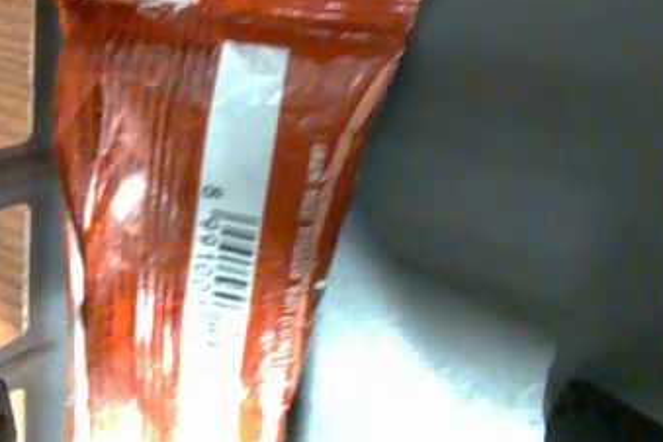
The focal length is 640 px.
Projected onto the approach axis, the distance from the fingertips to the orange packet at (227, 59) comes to 0.6 in.
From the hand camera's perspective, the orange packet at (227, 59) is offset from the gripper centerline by 2.0 in up.
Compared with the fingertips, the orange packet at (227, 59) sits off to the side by 0.3 in left.
